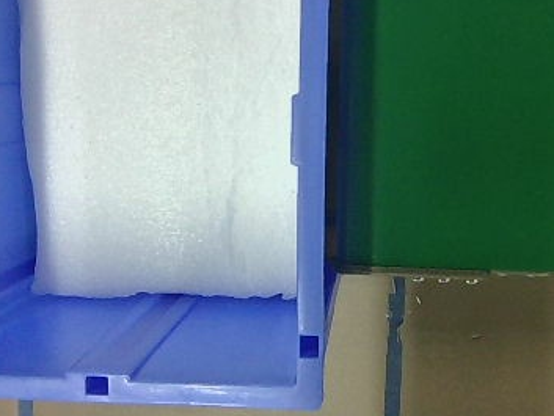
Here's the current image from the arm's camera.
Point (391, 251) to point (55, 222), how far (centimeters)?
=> approximately 19.6 centimeters
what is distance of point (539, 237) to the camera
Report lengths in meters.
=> approximately 0.358 meters
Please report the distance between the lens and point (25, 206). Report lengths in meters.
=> approximately 0.438 meters
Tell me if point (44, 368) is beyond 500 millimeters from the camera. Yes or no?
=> no
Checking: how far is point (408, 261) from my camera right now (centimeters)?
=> approximately 36.8 centimeters
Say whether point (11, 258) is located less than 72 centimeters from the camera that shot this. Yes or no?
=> yes
